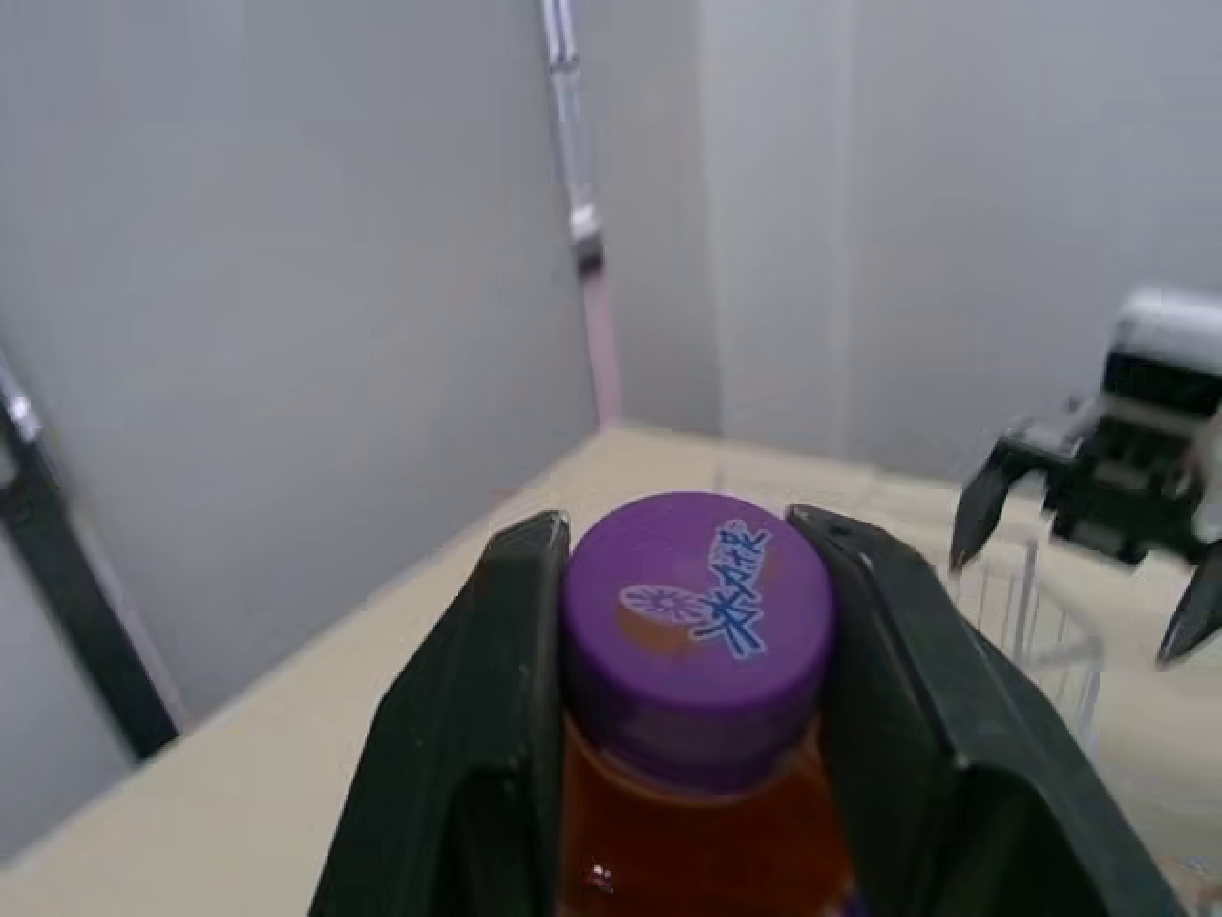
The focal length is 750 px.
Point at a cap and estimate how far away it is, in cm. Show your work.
Pixel: (697, 606)
Endpoints: (649, 777), (730, 499)
Span in pixels = sqrt((730 - 649)^2 + (777 - 499)^2) = 290 px
True span: about 3.1 cm
Distance from the camera = focal length * true span / span in pixels = 750 * 3.1 / 290 = 8.0 cm
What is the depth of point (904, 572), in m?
0.074
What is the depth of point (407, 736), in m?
0.062
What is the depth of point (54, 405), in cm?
62.2
